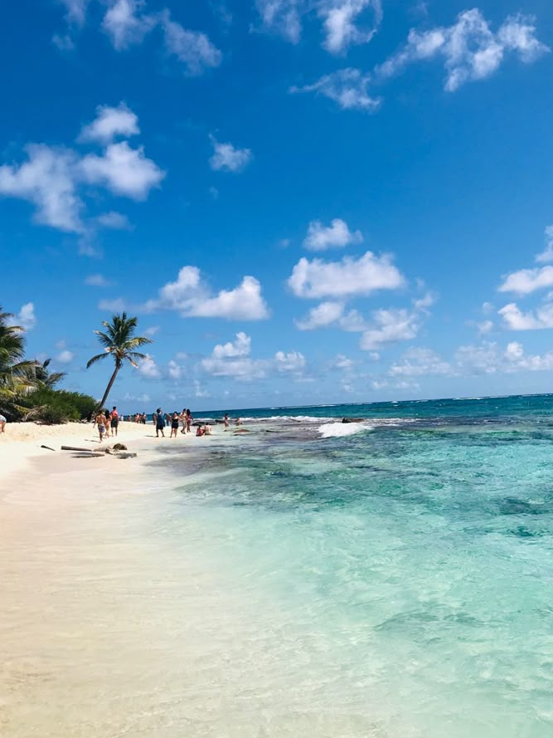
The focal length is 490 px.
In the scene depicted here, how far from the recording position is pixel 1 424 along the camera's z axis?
28.6 metres

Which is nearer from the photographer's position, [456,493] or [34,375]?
[456,493]

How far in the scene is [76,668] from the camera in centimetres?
410

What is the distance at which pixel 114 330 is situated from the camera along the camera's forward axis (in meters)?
47.7

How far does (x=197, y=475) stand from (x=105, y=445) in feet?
44.5

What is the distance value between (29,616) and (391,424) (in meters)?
48.1

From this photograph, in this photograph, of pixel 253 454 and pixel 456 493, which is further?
pixel 253 454

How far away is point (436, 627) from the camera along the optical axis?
16.5ft

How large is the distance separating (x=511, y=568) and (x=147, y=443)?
28029 mm

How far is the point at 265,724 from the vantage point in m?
3.42

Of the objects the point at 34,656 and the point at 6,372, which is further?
the point at 6,372

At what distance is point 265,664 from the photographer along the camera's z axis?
14.1ft

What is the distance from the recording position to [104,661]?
13.9 ft

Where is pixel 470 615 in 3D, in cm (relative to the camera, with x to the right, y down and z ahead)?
(210, 267, 531)

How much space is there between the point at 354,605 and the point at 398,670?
56.5 inches

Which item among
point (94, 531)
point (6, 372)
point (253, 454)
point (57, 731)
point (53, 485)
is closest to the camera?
point (57, 731)

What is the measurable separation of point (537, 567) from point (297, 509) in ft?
17.1

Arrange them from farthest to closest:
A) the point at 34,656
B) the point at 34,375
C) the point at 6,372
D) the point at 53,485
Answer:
the point at 34,375 > the point at 6,372 > the point at 53,485 > the point at 34,656

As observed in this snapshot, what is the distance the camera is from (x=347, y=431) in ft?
135

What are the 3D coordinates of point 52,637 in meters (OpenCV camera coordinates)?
(-2.10, 2.53, 4.61)

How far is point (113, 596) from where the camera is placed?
5.75m

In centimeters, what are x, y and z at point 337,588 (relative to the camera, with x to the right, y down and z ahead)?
(76, 277, 619)

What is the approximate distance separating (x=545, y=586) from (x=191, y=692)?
4.60 metres
